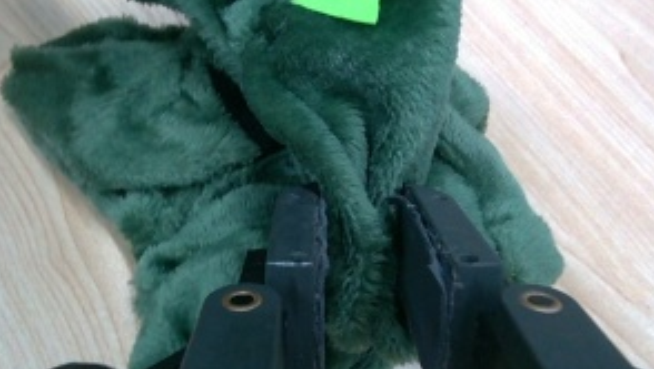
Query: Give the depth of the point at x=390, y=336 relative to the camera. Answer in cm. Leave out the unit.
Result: 9.6
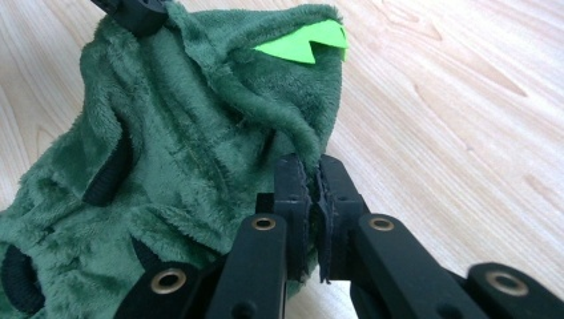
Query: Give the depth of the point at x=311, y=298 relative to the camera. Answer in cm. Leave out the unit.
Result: 15.8
